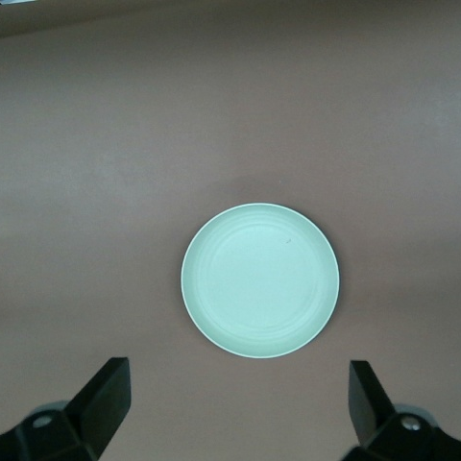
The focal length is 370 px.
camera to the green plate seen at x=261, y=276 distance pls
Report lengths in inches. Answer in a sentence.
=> From the lens, the green plate seen at x=261, y=276 is about 21.9 in away.
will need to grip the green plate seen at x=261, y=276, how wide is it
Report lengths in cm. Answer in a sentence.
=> The green plate seen at x=261, y=276 is approximately 22.9 cm in width.
